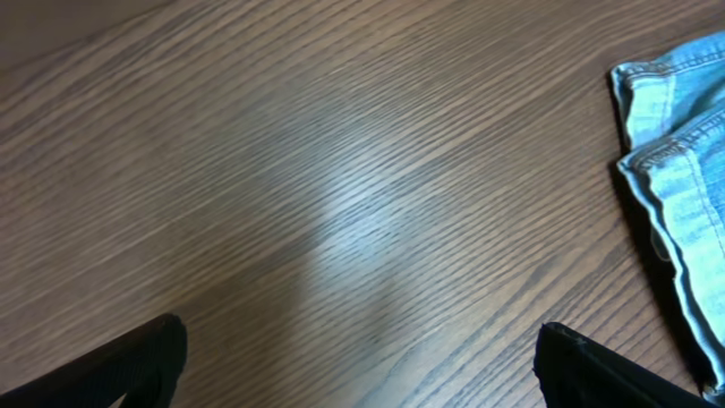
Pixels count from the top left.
How far is the denim at <668, 88> displaced sideways from the gripper fingers, in cm? Roughly is fine. Spell it out.
Right: twenty-one centimetres
Determine the axial distance between the fingertips and the denim at <668, 88>. [cm] Roughly is fine. Spell it out.
Nineteen centimetres
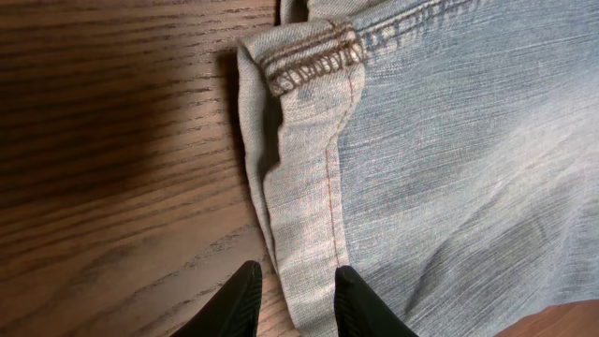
How far is the denim at <418, 102> displaced sideways from the gripper fingers, in cm? Roughly is fine. Spell it out.
Right: six centimetres
Determine the axial distance between the fingertips and the denim at <418, 102>. [cm] Roughly is fine. Spell it out.
Eight centimetres
